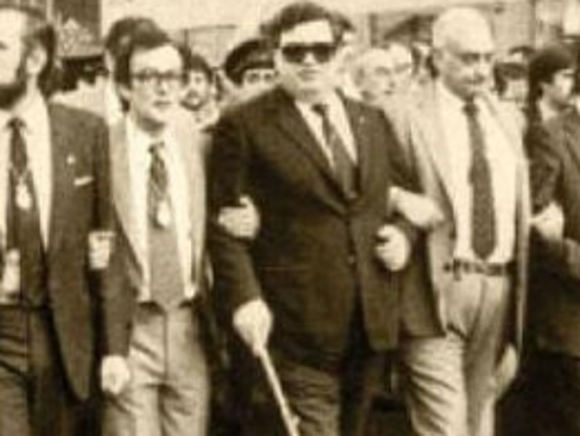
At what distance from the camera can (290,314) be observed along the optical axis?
254 inches

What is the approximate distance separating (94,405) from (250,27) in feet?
14.8

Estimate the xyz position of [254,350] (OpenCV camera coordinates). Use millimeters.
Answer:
(-130, 482, 6216)

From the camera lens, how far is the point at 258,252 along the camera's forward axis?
6587 millimetres

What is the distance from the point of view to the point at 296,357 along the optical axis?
645 cm

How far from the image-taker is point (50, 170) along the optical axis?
586 centimetres

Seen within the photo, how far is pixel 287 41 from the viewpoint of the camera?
650 centimetres

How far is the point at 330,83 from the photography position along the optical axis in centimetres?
659

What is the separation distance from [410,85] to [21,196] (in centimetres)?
482

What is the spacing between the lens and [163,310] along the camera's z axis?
21.3ft

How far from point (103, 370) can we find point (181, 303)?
633 mm

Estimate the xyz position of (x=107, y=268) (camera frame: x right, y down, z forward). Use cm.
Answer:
(-64, 18, 597)

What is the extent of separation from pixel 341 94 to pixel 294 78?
12.5 inches

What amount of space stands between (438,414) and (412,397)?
147mm

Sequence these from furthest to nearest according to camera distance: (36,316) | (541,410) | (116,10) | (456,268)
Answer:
(116,10) → (541,410) → (456,268) → (36,316)

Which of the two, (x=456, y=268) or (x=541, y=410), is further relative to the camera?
(x=541, y=410)

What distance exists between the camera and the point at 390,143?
276 inches

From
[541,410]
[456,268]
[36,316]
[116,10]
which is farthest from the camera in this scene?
[116,10]

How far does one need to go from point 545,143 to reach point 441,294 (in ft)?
3.18

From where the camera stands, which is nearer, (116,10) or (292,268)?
(292,268)

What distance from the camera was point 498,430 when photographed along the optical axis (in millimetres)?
10007

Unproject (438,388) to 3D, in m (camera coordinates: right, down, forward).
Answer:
(0.58, 0.66, 6.66)

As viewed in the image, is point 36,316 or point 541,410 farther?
point 541,410
